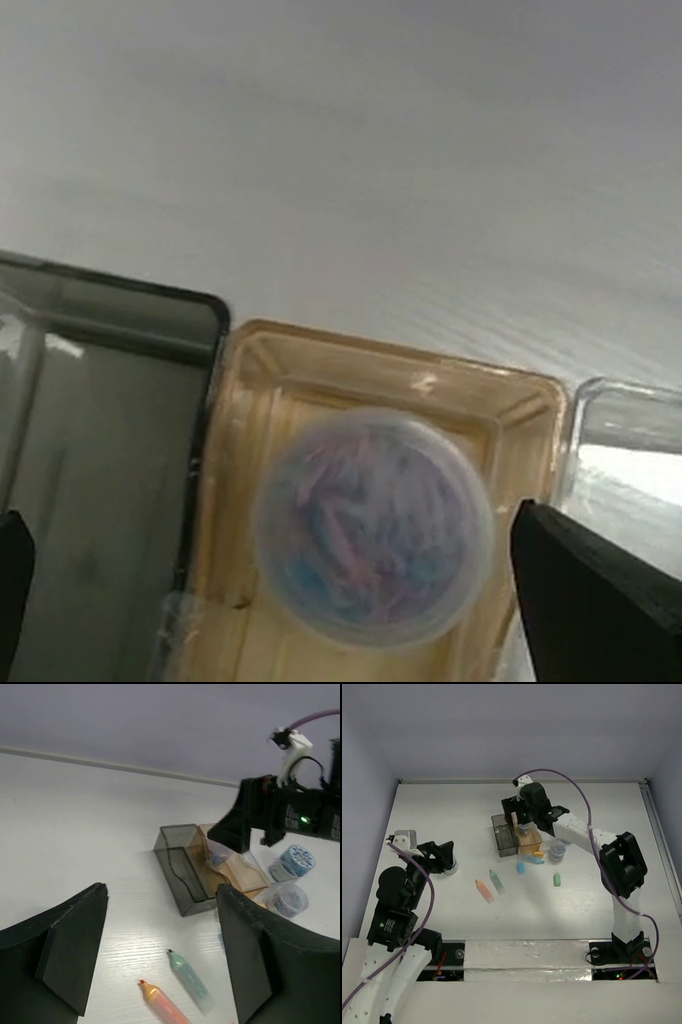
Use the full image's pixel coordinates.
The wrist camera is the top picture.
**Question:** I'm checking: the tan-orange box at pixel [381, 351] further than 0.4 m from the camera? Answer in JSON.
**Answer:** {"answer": false}

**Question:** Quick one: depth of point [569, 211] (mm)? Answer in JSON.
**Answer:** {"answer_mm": 271}

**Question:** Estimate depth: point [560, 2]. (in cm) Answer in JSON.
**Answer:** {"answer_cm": 28.3}

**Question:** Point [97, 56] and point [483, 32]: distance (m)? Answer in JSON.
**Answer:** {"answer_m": 0.125}

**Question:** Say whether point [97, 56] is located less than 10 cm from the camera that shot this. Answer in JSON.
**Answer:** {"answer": false}

